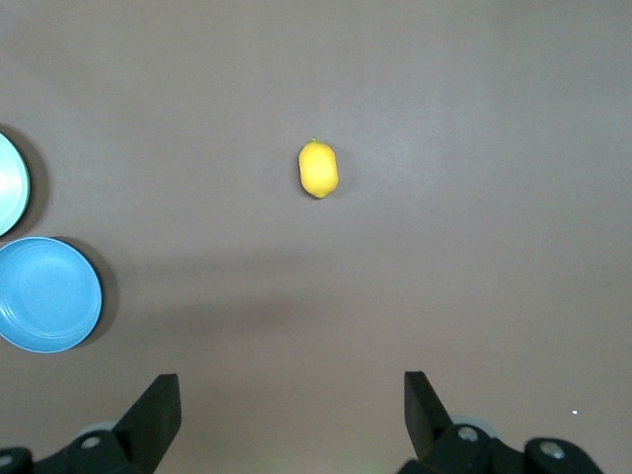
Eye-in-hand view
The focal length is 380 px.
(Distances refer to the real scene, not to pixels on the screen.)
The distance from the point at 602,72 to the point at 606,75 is 0.8 cm.
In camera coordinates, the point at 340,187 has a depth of 62.4 cm.
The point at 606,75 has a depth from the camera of 59.6 cm.
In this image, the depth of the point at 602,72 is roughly 59.6 cm.
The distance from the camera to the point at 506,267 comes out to 63.4 cm.
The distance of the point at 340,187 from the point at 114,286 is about 41.9 cm.
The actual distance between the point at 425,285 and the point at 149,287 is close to 46.6 cm.
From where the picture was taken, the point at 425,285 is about 64.0 cm away.
